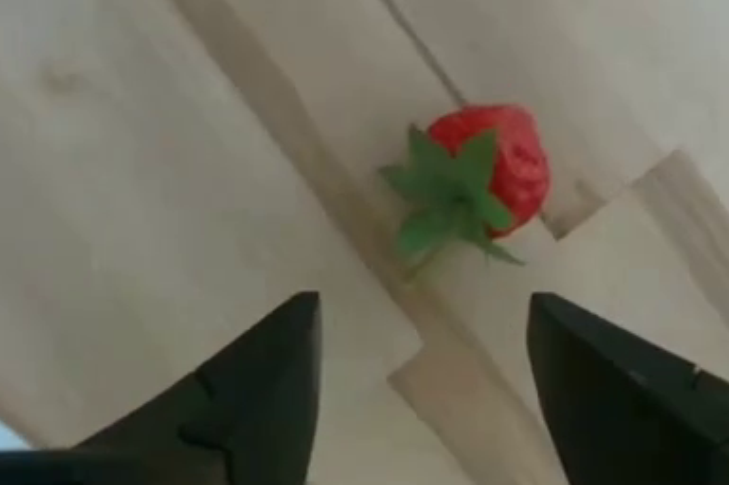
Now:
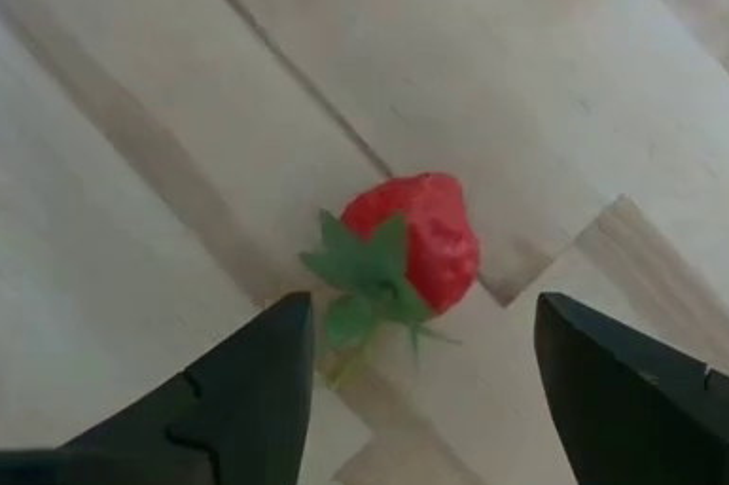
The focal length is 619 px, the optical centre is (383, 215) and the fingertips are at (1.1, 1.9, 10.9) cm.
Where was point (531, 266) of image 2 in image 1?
[585, 206]
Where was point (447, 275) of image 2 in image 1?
[522, 195]
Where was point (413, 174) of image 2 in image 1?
[489, 103]
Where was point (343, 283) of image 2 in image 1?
[420, 196]
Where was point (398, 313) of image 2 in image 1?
[470, 228]
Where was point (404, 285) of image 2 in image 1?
[484, 198]
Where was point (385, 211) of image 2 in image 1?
[468, 130]
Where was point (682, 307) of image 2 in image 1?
[723, 260]
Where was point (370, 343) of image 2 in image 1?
[438, 255]
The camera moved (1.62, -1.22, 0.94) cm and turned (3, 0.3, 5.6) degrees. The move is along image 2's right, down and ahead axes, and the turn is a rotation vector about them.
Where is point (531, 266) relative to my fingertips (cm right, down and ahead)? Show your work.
Same point in image 1: (585, 206)
Lens distortion: small
Corrected for the turn = (585, 206) rotated by (-3, -0.3, -5.6) degrees = (581, 219)
Shift in x = 581 - 531 = 50 px
Pixels from centre = 581 - 383 = 198 px
Depth = (focal length · move right - pixels from centre · move ahead) / shift = (619 · 1.62 - 198 · 0.94) / 50 = (1002.78 - 186.12) / 50 = 816.66 / 50 = 16.3 cm
Right of the camera = (x - centre x) · depth / focal length = (531 - 383) · 16.3 / 619 = 3.9 cm
Down from the camera = (y - centre y) · depth / focal length = (266 - 215) · 16.3 / 619 = 1.3 cm
From the fingertips = (right, down, depth) - fingertips = (3.9, 1.3, 16.3) - (1.1, 1.9, 10.9) = (2.8, -0.6, 5.4) cm
Between the fingers? no
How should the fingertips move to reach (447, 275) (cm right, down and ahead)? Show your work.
Same point in image 1: (522, 195)
Lens distortion: small
Corrected for the turn = (522, 195) rotated by (-3, -0.3, -5.6) degrees = (517, 214)
Shift in x = 517 - 447 = 70 px
Pixels from centre = 517 - 383 = 134 px
Depth = (focal length · move right - pixels from centre · move ahead) / shift = (619 · 1.62 - 134 · 0.94) / 70 = (1002.78 - 125.96) / 70 = 876.82 / 70 = 12.5 cm
Right of the camera = (x - centre x) · depth / focal length = (447 - 383) · 12.5 / 619 = 1.3 cm
Down from the camera = (y - centre y) · depth / focal length = (275 - 215) · 12.5 / 619 = 1.2 cm
From the fingertips = (right, down, depth) - fingertips = (1.3, 1.2, 12.5) - (1.1, 1.9, 10.9) = (0.2, -0.7, 1.6) cm
Between the fingers? no
